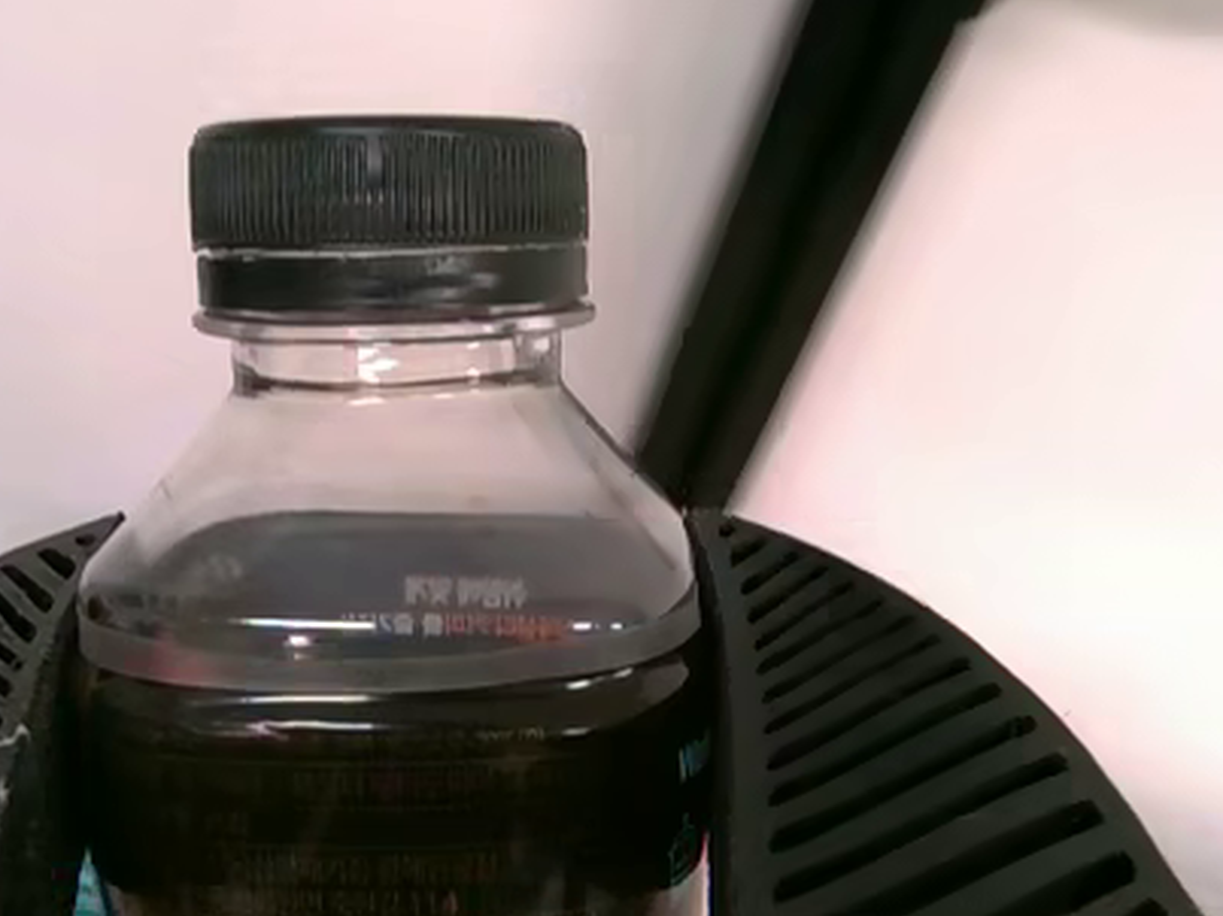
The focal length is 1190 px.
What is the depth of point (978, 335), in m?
0.349
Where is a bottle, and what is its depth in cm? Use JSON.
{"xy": [399, 690], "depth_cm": 9.2}
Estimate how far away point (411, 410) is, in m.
0.109
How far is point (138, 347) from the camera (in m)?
0.417
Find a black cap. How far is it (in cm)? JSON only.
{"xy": [323, 213], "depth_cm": 9.9}
